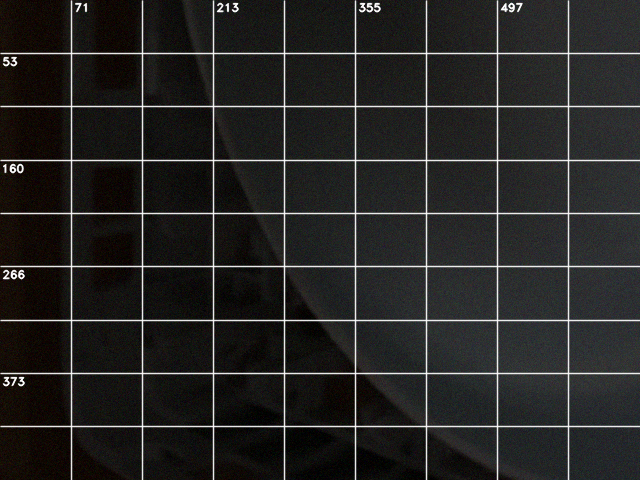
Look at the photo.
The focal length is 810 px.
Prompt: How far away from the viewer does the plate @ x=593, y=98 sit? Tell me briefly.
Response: 14.6 cm.

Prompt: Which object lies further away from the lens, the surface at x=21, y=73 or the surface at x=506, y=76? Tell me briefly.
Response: It would be the surface at x=21, y=73.

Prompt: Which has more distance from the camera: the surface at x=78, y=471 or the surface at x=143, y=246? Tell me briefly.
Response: the surface at x=78, y=471

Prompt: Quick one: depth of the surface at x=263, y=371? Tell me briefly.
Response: It's 38.3 cm away.

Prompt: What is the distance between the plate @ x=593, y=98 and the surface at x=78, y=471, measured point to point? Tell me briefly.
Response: They're about 51.0 cm apart.

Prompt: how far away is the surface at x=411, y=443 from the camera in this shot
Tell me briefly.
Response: Depth: 35.9 cm.

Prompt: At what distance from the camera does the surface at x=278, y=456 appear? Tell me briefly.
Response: That's 37.2 cm.

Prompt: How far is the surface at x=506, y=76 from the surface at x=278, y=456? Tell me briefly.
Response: Roughly 26.6 cm in a straight line.

